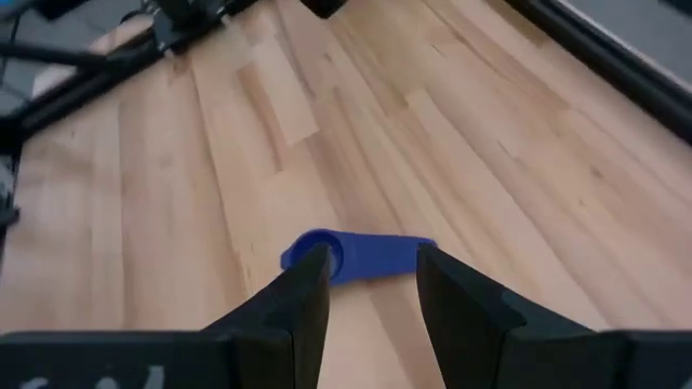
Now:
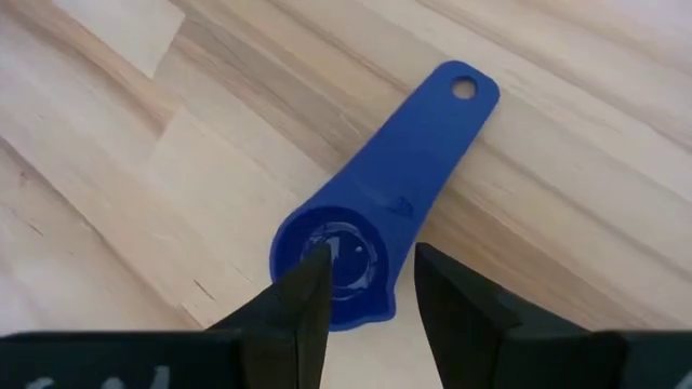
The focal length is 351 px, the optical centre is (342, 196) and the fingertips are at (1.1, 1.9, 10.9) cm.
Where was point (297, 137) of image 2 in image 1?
[336, 205]
